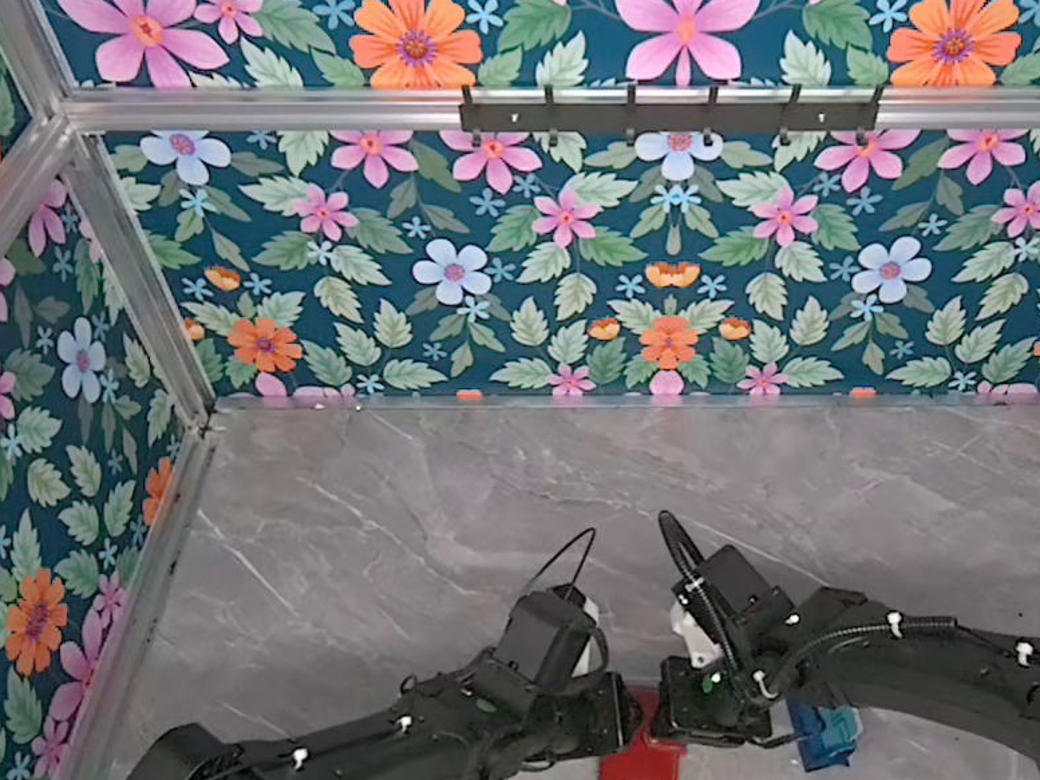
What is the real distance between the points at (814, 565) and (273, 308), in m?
0.697
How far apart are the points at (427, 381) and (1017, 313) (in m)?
0.727
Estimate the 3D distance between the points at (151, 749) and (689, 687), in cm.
46.2
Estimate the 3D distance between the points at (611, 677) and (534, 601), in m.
0.128
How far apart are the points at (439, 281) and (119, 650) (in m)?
0.542
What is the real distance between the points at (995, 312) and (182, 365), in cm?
98.5
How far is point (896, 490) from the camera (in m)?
1.151
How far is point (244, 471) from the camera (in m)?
1.175
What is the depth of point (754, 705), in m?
0.793
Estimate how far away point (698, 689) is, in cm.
83.3
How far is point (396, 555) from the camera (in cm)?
109.6
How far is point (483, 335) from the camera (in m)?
1.192
